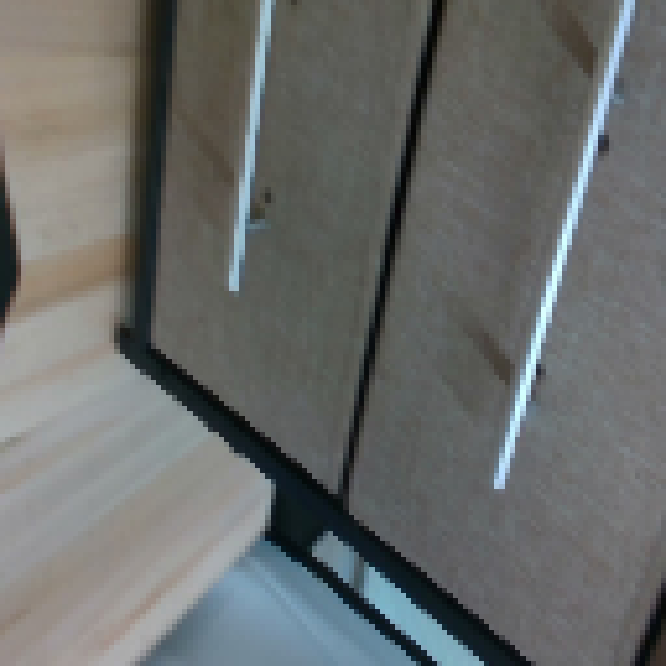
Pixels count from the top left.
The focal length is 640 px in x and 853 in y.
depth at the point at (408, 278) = 41.8 cm
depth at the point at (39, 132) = 46.2 cm
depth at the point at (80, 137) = 49.4 cm
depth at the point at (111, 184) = 53.2 cm
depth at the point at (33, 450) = 53.4 cm
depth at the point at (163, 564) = 74.9 cm
